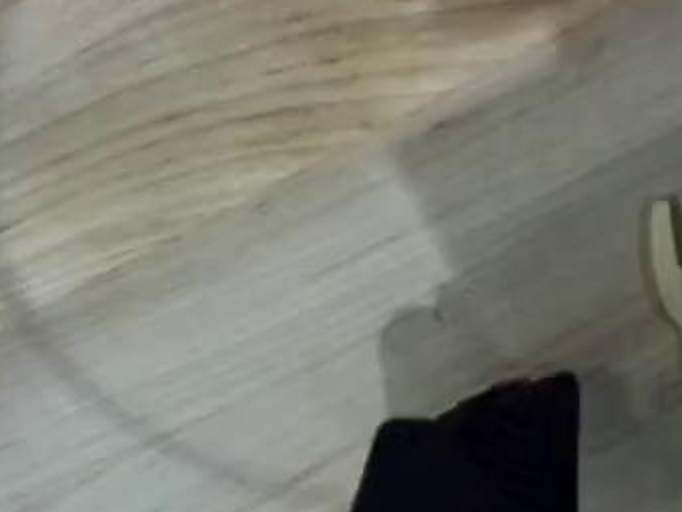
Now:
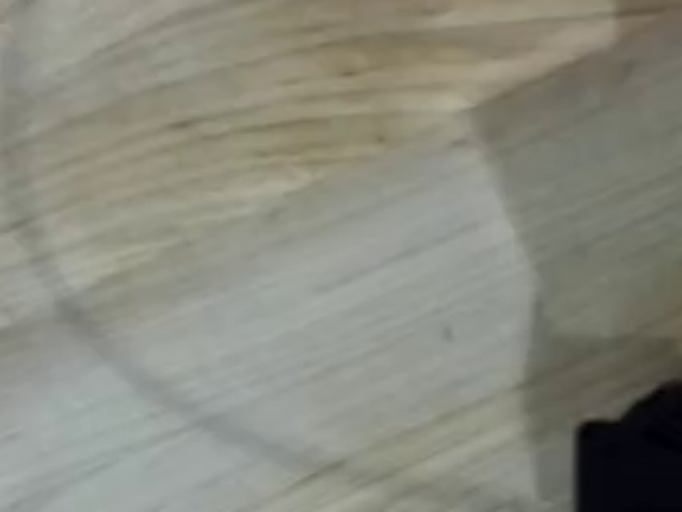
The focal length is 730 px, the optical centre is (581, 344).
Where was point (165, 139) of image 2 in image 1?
[152, 135]
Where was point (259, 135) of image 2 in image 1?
[246, 126]
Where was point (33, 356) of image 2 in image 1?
[23, 362]
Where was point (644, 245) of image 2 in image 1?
[626, 217]
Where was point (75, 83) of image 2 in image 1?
[60, 83]
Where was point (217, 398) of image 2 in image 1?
[212, 394]
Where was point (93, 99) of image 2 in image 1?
[79, 98]
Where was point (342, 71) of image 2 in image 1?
[325, 59]
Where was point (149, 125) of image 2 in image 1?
[136, 121]
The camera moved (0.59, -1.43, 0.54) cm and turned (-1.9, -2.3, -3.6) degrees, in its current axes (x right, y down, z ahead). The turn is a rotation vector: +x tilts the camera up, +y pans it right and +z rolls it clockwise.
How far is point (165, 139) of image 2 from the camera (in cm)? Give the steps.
Match in image 1: (152, 135)
Lens distortion: small
With the camera's turn undone = (152, 135) rotated by (1.9, 2.3, 3.6) degrees = (201, 88)
Shift in y = 88 - 139 = -51 px
Pixels from centre = 88 - 344 = -256 px
Depth = (focal length * move down - pixels from centre * move ahead) / shift = (730 * (-1.43) - (-256) * 0.54) / (-51) = (-1043.9 - (-138.24)) / (-51) = -905.66 / (-51) = 17.8 cm
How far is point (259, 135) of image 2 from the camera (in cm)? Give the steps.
Match in image 1: (246, 126)
Lens distortion: small
With the camera's turn undone = (246, 126) rotated by (1.9, 2.3, 3.6) degrees = (292, 84)
Shift in y = 84 - 135 = -51 px
Pixels from centre = 84 - 344 = -260 px
Depth = (focal length * move down - pixels from centre * move ahead) / shift = (730 * (-1.43) - (-260) * 0.54) / (-51) = (-1043.9 - (-140.4)) / (-51) = -903.5 / (-51) = 17.7 cm
